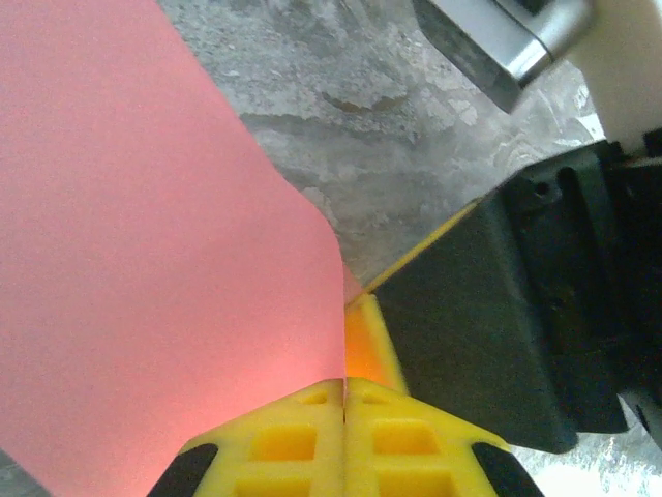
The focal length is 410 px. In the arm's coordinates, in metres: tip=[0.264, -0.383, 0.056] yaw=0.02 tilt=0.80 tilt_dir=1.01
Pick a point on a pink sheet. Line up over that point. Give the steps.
Pink sheet: pixel (171, 276)
Going straight down, the gripper lands at: (284, 383)
Offset right in the image ~ -0.034 m
Offset up in the image ~ 0.031 m
Image right, in the arm's axes = (cos(yaw), sin(yaw)) = (cos(0.02), sin(0.02)) = (1.000, 0.020)
Image up, in the arm's axes = (-sin(yaw), cos(yaw)) = (-0.020, 1.000)
Move = offset right * image right + offset up * image up = -0.034 * (1.000, 0.020) + 0.031 * (-0.020, 1.000) = (-0.035, 0.030) m
Goal = tip + move = (0.264, -0.383) + (-0.035, 0.030) = (0.229, -0.353) m
Length of the move = sqrt((-0.035)**2 + 0.030**2) = 0.046 m
Lined up to begin with (within 0.02 m)? 0.046 >= 0.02, so no
